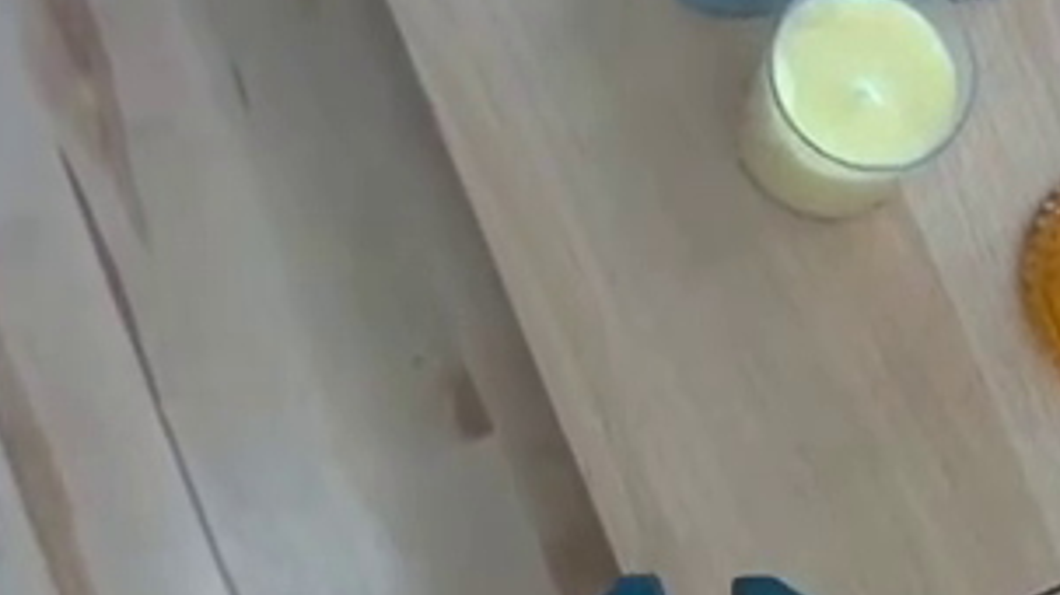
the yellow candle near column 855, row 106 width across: 6.1 cm
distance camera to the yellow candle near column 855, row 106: 27.1 cm
